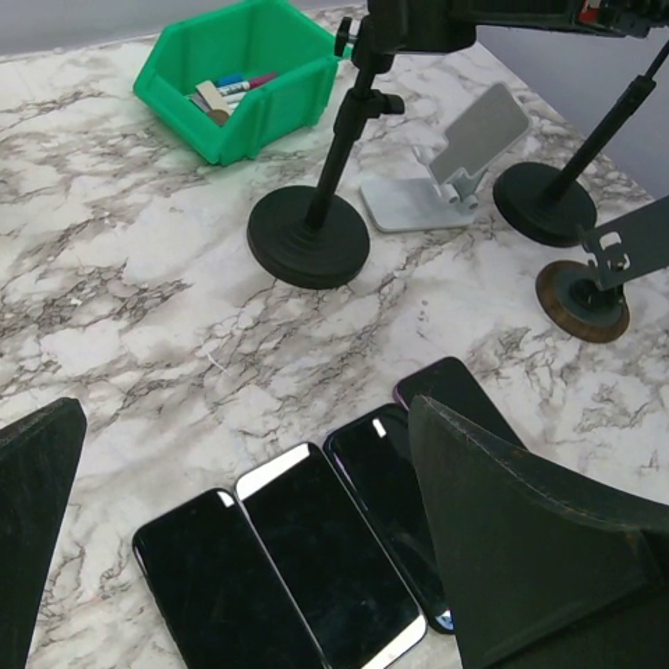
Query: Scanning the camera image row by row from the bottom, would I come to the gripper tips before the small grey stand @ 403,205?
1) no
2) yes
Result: 2) yes
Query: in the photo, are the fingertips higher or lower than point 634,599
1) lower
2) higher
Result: 2) higher
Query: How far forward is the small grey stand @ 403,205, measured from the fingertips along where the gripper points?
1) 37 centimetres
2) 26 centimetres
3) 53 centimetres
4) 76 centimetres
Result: 1) 37 centimetres
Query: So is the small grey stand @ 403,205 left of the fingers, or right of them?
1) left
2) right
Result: 2) right
